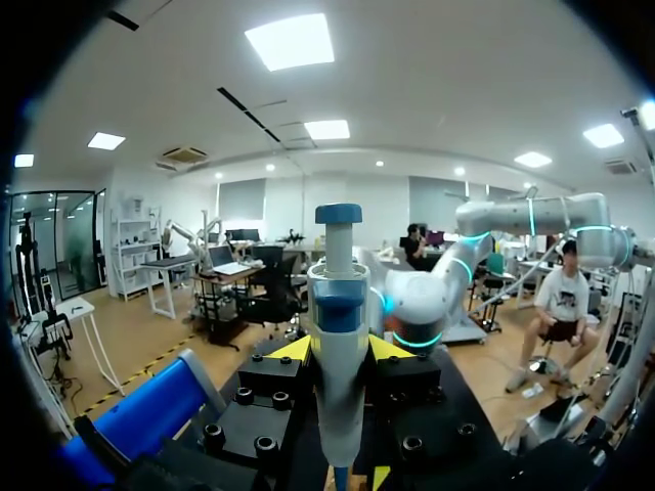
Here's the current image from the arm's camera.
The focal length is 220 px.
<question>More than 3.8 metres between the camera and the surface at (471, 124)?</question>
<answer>No</answer>
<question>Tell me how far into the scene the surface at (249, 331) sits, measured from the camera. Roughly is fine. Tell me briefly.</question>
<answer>About 2.3 metres from the camera.</answer>
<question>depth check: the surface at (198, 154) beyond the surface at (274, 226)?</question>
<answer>No</answer>
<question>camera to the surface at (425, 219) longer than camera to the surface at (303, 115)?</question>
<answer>Yes</answer>
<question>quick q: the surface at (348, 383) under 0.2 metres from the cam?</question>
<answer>Yes</answer>
